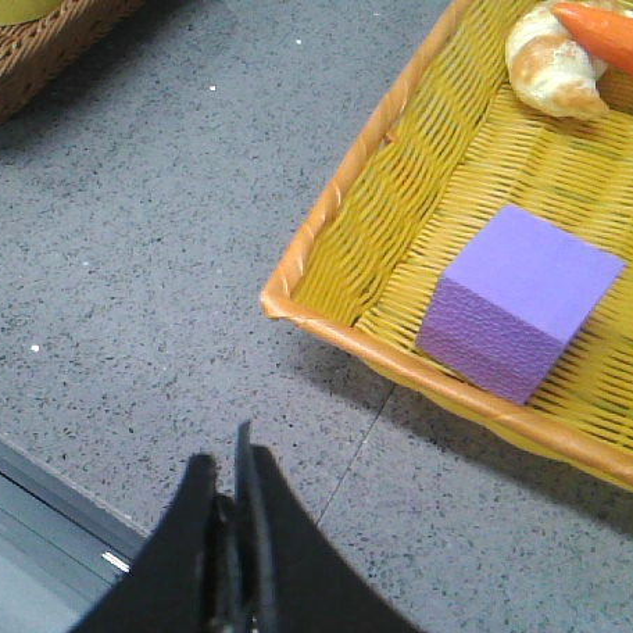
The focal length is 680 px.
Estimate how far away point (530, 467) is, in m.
0.330
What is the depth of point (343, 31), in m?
0.536
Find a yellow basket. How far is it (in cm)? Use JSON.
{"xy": [450, 149], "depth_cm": 42.8}
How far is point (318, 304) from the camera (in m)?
0.332
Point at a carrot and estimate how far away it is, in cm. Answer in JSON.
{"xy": [632, 45], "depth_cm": 40.6}
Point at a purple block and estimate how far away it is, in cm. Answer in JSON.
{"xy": [515, 297], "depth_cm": 30.0}
